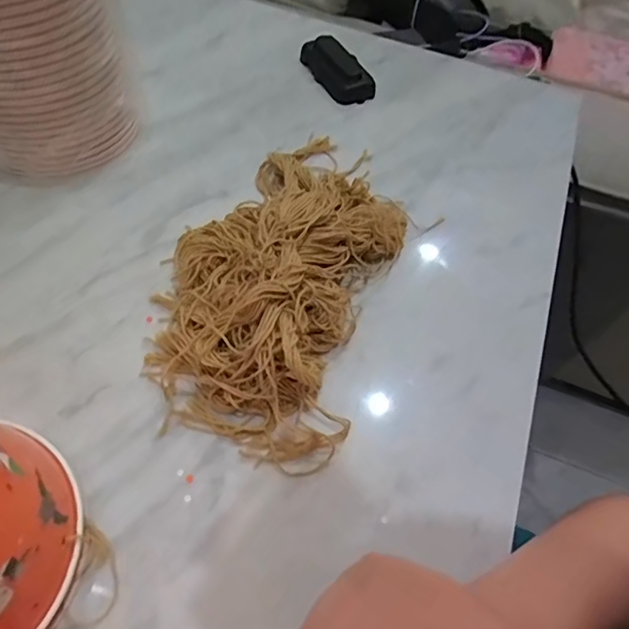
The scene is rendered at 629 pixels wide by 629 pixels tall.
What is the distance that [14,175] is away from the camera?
0.477 m

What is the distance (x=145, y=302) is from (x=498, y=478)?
30.6cm

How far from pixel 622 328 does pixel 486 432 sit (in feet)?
1.616

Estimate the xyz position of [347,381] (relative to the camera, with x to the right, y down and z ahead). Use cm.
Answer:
(2.6, 5.3, 39.6)

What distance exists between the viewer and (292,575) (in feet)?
1.066

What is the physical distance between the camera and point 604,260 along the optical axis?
2.148ft

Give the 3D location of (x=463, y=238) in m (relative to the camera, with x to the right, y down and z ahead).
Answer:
(0.144, -0.073, 0.484)

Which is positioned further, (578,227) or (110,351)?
(578,227)

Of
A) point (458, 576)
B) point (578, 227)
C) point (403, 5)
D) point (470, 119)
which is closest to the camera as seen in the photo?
point (458, 576)

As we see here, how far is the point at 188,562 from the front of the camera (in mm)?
322

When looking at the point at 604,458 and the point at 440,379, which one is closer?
the point at 440,379

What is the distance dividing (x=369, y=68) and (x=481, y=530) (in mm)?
507

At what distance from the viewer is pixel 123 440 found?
0.358 m

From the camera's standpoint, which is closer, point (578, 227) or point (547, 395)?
point (578, 227)

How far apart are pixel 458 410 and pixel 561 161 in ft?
1.131

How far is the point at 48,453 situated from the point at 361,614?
0.244 meters

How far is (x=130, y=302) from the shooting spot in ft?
1.375

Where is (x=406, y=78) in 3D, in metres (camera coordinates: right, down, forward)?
(0.108, -0.277, 0.589)

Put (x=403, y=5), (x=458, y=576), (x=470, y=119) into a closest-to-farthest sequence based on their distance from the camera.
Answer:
(x=458, y=576) → (x=470, y=119) → (x=403, y=5)

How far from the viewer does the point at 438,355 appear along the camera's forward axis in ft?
1.378

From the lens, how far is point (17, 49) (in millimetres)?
381

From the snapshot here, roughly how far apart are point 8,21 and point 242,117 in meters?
0.244

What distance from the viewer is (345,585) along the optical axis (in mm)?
202
